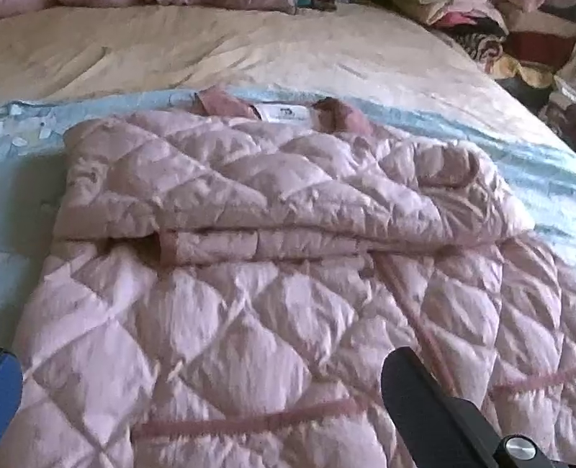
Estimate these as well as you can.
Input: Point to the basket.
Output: I can't tell, because I don't see any basket.
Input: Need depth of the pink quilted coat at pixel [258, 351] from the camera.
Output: 11.2 inches
